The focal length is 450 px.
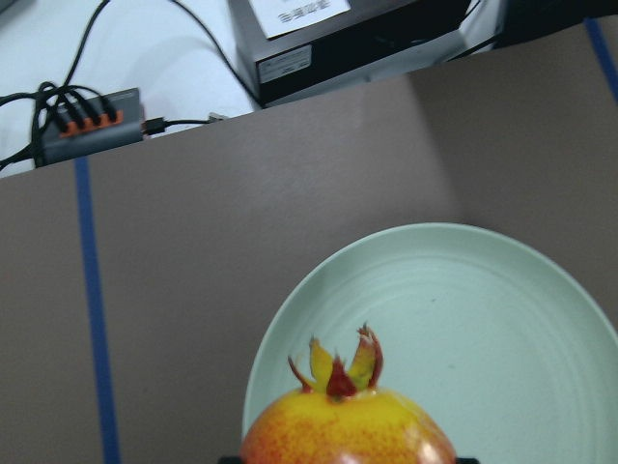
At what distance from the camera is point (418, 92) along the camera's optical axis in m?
0.34

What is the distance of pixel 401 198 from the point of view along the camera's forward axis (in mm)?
318

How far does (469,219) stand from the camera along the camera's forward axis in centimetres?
31.1

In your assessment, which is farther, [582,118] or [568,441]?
[582,118]

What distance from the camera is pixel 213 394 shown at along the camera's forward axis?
0.29 meters

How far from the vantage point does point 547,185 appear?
316 mm

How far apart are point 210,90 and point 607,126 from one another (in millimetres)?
341

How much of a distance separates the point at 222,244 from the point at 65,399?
0.476ft

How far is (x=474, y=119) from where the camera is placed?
1.089 feet

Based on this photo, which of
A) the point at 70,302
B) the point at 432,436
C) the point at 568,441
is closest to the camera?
the point at 432,436

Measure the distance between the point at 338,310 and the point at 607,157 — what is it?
0.735 feet

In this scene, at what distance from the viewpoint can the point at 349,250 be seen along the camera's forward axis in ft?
0.93

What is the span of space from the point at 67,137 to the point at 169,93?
104 millimetres

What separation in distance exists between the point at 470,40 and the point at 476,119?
136 mm

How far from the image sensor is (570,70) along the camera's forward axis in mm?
339

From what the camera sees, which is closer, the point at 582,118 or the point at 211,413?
the point at 211,413

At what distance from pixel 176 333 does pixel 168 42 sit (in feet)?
1.03

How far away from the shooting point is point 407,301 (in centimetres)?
29.4

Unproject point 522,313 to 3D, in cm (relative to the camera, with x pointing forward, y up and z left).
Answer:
(29.0, -5.4, -13.9)

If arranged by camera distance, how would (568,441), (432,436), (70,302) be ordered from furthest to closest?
(70,302) > (568,441) > (432,436)

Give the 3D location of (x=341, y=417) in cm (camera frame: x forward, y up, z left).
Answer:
(13.6, -5.7, -1.0)

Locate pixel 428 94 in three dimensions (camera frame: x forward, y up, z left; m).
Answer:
(0.339, 0.103, -0.091)

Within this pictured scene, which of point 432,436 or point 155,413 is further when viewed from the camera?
point 155,413
